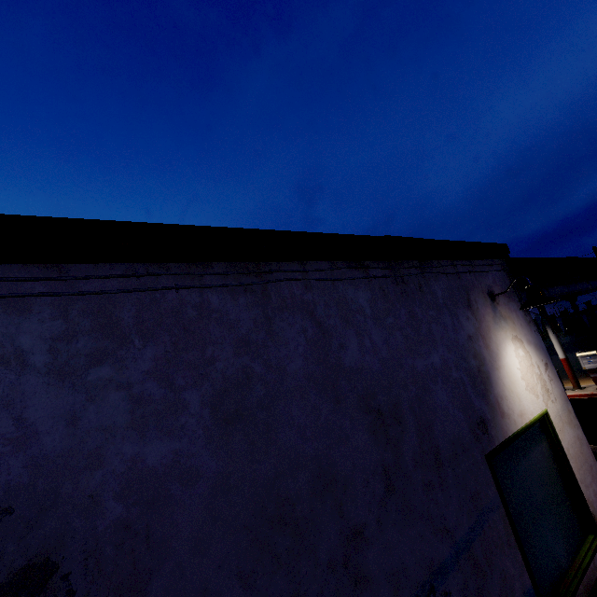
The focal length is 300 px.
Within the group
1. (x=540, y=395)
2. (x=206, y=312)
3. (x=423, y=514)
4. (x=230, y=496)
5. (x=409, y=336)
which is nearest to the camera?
(x=230, y=496)

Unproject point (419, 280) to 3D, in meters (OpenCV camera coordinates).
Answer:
(1.46, -0.22, 3.60)

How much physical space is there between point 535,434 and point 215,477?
13.8 ft

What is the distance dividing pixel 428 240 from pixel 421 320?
3.80ft

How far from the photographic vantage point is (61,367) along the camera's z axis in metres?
1.61

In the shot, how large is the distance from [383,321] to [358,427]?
108cm

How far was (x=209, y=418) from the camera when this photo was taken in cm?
191

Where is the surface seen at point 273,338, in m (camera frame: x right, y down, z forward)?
(-0.19, 0.31, 2.33)

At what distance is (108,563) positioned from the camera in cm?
146

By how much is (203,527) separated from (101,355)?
3.75 ft

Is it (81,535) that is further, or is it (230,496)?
(230,496)

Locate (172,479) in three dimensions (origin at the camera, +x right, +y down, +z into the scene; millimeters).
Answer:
(-720, 1033, 1699)

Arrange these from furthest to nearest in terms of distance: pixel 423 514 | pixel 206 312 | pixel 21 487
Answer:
pixel 423 514 → pixel 206 312 → pixel 21 487

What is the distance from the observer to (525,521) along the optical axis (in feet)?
10.5

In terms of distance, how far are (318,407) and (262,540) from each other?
893 millimetres

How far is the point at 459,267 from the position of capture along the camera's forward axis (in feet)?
13.8

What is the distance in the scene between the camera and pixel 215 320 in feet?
7.02

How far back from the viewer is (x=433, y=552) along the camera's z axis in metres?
2.42

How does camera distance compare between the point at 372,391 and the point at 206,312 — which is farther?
the point at 372,391

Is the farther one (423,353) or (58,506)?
(423,353)

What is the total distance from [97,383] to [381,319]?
2414mm

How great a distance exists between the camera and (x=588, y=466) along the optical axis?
4.19 m

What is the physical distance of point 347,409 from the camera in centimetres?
246
